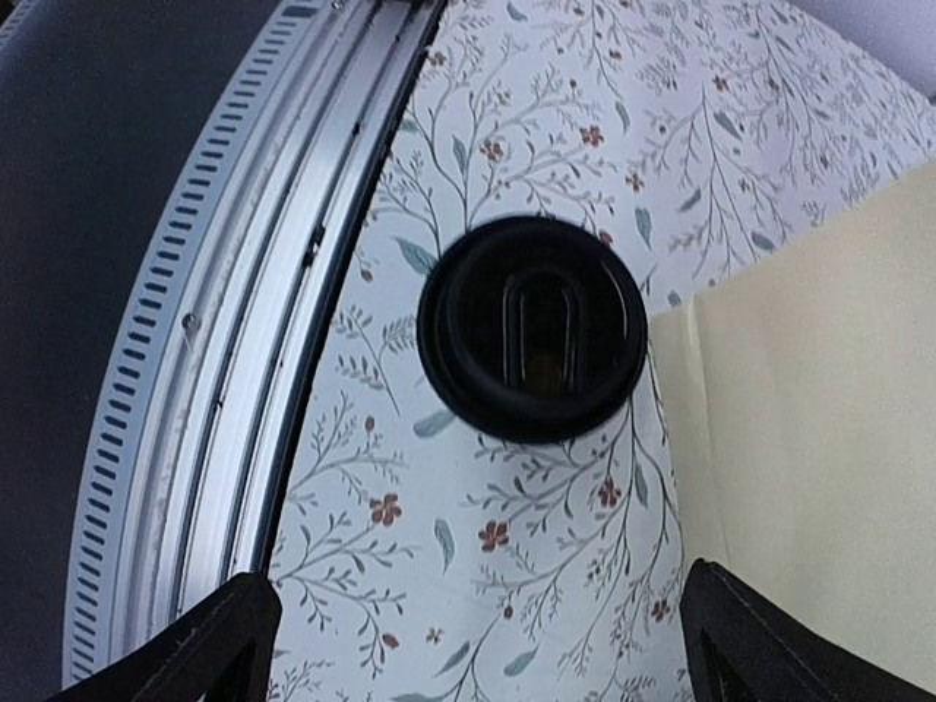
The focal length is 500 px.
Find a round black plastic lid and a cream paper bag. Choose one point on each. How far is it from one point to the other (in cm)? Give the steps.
Round black plastic lid: pixel (531, 325), depth ≈ 17.3 cm
Cream paper bag: pixel (797, 366), depth ≈ 17.4 cm
Gap in the image plane ≈ 11.4 cm
Depth gap = 17.4 - 17.3 = 0.1 cm
Distance = √(gap in the image plane² + depth gap²) = √(11.4² + 0.1²) = 11.4 cm
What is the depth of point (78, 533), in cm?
23.5
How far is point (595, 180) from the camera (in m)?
0.324
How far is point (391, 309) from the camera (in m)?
0.289
